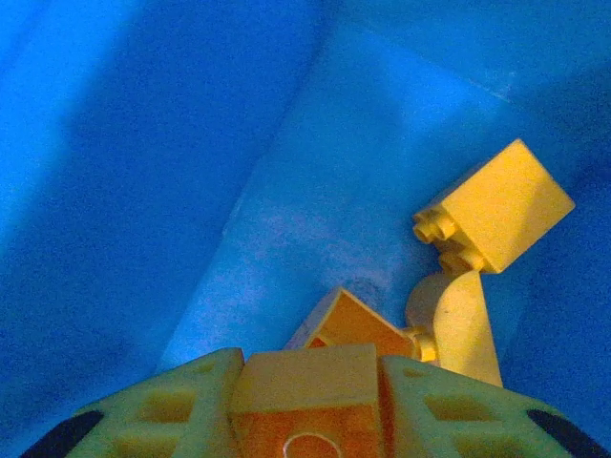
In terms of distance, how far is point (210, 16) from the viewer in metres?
0.07

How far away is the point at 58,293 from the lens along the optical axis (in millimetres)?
62

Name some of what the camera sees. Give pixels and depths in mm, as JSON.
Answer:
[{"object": "orange-yellow brick", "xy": [304, 396], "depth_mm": 68}]

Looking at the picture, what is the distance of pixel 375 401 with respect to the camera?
66mm

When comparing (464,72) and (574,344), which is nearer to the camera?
(574,344)

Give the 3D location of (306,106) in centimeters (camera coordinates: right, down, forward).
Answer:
(0.0, -5.4, 16.1)

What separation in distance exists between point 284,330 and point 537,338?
0.10 metres

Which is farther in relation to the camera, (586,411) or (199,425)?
(586,411)

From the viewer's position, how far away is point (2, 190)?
4.5 centimetres

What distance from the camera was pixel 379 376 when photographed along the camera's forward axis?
0.280 ft

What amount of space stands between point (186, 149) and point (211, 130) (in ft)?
0.04

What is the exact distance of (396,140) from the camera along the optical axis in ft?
0.53

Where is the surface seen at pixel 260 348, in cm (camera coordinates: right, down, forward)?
(-1.9, 4.7, 15.0)

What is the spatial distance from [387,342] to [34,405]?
0.10m

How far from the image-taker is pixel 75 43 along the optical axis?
48 mm

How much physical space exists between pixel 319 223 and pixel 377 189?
0.095ft

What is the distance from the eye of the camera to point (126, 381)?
118mm
